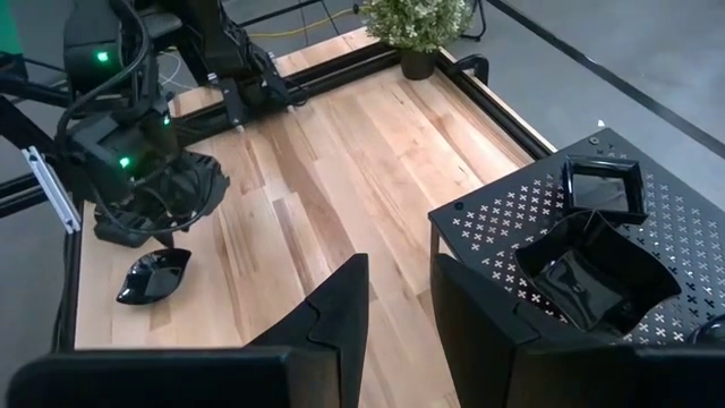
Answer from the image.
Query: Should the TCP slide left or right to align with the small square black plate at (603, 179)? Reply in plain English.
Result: Should be right.
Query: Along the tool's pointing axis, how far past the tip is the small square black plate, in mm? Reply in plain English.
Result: Around 237 millimeters to go.
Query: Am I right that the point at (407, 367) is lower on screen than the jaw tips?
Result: Yes.
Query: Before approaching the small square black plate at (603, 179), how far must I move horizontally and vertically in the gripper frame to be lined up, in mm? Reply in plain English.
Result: It's 209 millimeters right and 44 millimeters down.
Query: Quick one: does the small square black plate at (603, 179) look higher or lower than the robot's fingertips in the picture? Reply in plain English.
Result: The small square black plate at (603, 179) is higher in the picture.
